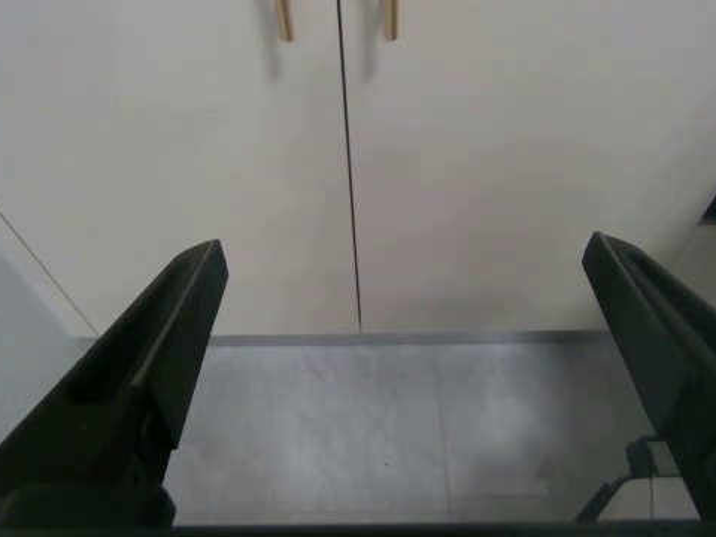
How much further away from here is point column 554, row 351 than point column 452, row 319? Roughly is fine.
121 mm

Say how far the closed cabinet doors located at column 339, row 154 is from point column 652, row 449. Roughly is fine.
447 mm

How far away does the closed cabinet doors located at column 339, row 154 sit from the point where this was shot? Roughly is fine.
465 mm

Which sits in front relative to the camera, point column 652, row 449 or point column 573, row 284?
point column 652, row 449

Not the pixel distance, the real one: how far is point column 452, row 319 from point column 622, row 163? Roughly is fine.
294 mm

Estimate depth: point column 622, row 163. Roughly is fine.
471 mm

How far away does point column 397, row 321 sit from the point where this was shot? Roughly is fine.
673 mm

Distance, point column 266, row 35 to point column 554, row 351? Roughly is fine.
651 mm

